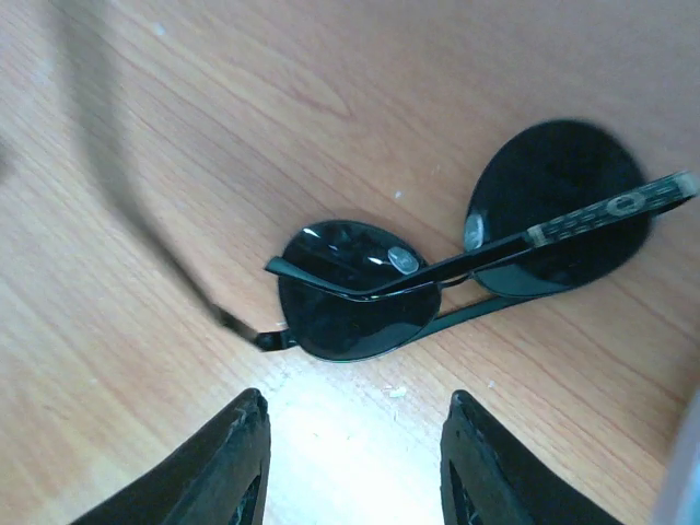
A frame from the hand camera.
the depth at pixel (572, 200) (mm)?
Around 139 millimeters
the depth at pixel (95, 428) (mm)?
Around 205 millimeters
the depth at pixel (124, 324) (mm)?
Around 202 millimeters
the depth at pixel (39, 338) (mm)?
Around 217 millimeters
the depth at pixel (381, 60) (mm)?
Around 169 millimeters
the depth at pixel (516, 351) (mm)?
Around 151 millimeters
